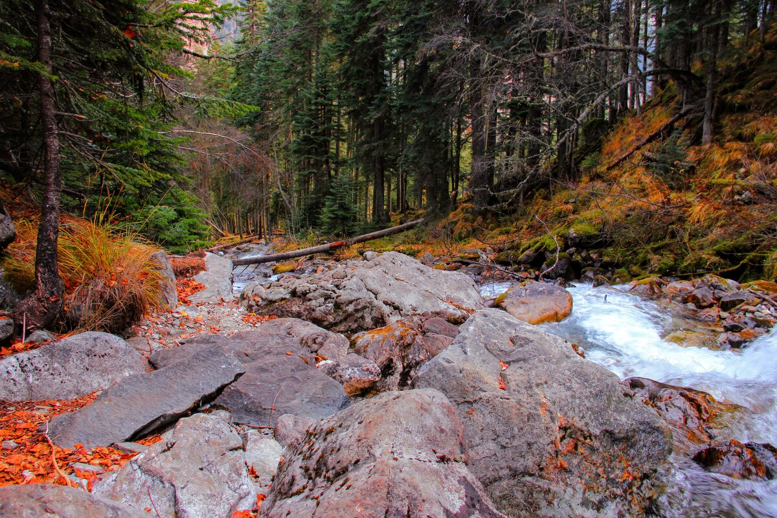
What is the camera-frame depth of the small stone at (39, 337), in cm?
346.3
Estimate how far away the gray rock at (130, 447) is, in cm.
257.0
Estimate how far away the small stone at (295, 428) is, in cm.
315.2
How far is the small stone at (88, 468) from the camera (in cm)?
230.9
